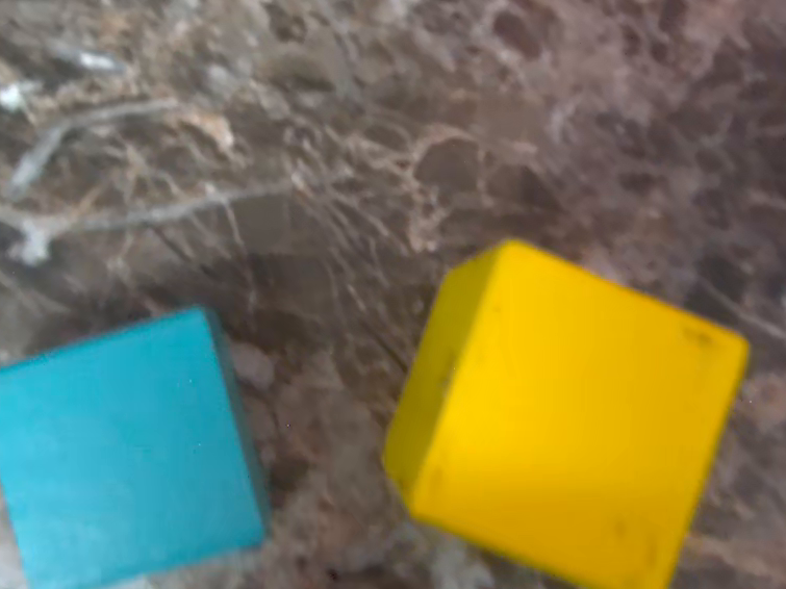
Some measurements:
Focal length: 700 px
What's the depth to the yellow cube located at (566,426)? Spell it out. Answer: Seven centimetres.
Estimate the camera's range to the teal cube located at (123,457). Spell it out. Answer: Nine centimetres.
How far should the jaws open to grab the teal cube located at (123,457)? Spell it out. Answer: Three centimetres.
